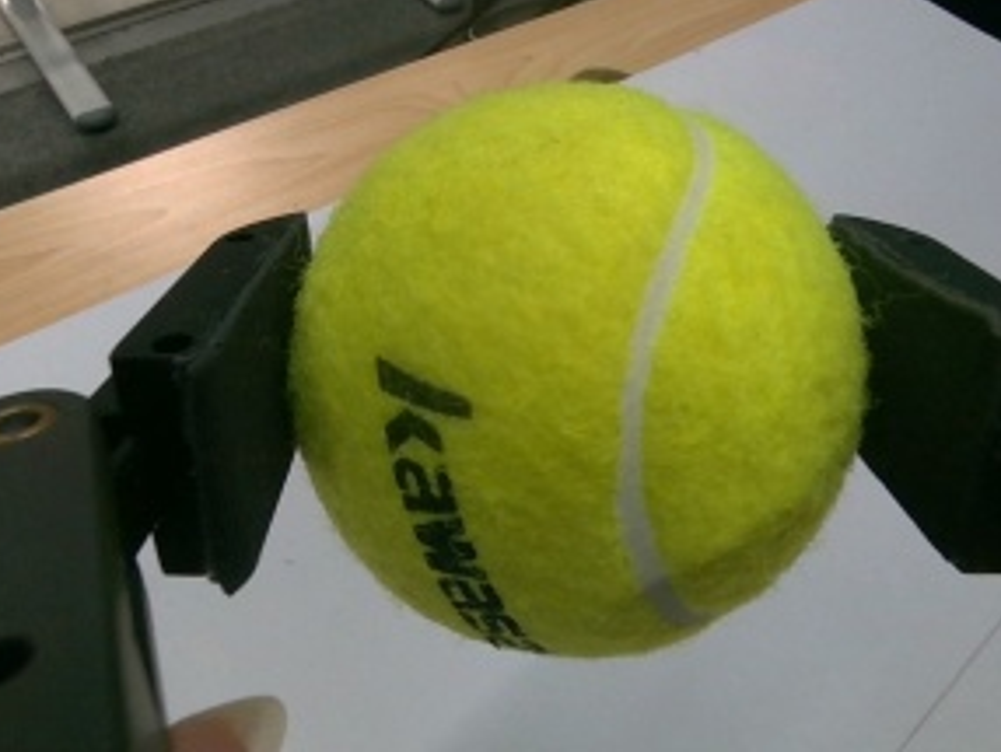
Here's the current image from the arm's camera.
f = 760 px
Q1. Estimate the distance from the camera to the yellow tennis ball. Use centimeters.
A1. 7.0cm.

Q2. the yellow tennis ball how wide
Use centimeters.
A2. 6.3cm.

